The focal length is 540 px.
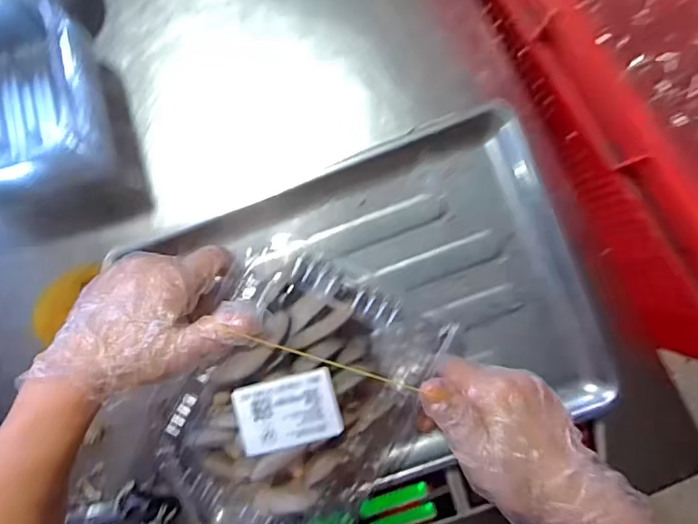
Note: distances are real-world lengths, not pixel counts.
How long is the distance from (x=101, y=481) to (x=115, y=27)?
17.78 inches

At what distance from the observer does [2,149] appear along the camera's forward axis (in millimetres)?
442

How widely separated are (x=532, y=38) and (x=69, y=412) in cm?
46.7

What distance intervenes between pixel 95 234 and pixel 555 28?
0.461 meters

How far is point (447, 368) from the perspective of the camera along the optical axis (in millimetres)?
362

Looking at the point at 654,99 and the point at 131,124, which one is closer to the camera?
the point at 131,124

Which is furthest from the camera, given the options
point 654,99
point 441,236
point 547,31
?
point 654,99

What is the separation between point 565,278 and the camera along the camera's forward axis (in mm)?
422

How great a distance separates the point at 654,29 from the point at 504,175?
1.569ft

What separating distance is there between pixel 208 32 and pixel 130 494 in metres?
0.460

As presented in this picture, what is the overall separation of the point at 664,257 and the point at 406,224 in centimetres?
24.6

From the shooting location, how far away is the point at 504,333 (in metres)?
0.425

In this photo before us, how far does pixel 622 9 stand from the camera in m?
0.751

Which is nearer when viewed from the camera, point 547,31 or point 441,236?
point 441,236

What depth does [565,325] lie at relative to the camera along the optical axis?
1.395 ft

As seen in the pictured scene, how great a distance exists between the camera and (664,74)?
743 millimetres

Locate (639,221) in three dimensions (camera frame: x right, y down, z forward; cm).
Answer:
(25.4, -3.4, 51.8)

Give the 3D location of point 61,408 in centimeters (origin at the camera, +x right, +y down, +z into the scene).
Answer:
(-17.1, 8.7, 29.9)

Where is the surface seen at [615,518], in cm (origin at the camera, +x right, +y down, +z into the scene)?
(15.1, 14.9, 32.7)

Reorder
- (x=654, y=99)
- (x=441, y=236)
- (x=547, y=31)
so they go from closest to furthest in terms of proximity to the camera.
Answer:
(x=441, y=236) → (x=547, y=31) → (x=654, y=99)

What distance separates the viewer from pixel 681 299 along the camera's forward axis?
0.510m

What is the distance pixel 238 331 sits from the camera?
314 millimetres
